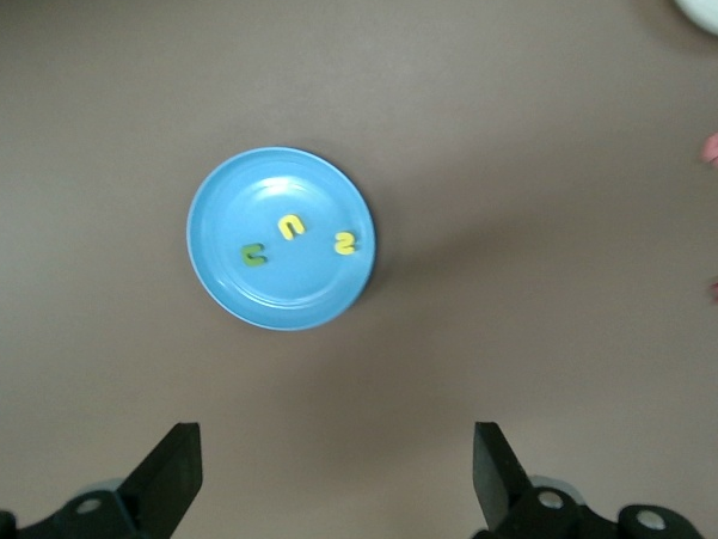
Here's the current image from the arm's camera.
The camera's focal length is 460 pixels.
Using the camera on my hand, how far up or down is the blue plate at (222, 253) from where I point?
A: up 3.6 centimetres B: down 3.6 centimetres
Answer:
A: up 3.6 centimetres
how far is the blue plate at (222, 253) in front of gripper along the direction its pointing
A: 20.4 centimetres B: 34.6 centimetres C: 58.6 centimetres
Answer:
B: 34.6 centimetres
